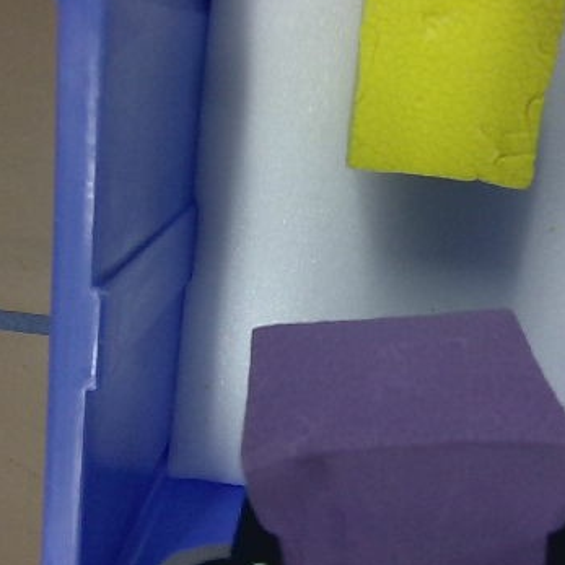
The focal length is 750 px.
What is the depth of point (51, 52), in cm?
31.7
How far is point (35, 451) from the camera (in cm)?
36.6
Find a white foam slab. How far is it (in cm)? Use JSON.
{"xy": [308, 238], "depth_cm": 29.9}
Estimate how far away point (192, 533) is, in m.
0.302
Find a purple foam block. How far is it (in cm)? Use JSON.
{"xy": [412, 446], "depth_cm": 11.4}
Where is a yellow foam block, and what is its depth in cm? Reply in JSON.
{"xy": [456, 62], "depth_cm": 22.2}
